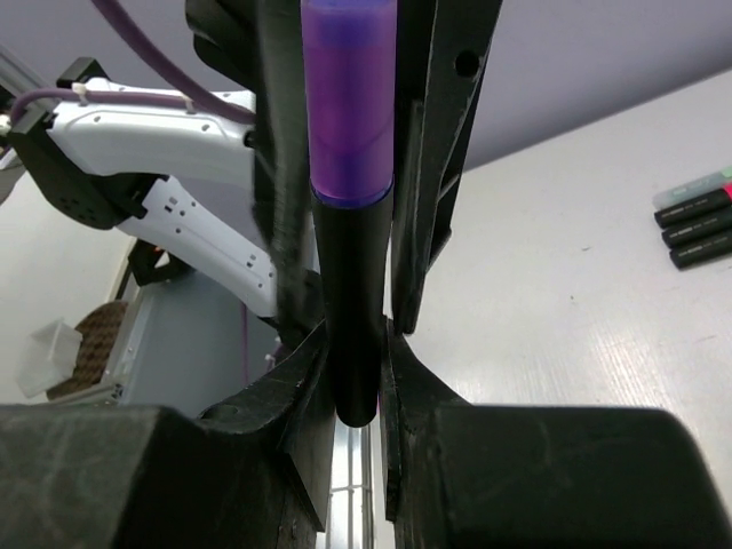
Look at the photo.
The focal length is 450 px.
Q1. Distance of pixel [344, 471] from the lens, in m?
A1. 0.549 metres

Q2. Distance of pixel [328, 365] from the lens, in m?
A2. 0.114 metres

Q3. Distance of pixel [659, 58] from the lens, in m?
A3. 0.643 metres

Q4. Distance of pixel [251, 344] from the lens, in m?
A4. 0.750 metres

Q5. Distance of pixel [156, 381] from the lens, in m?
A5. 0.814 metres

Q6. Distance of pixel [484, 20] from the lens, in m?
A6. 0.132 metres

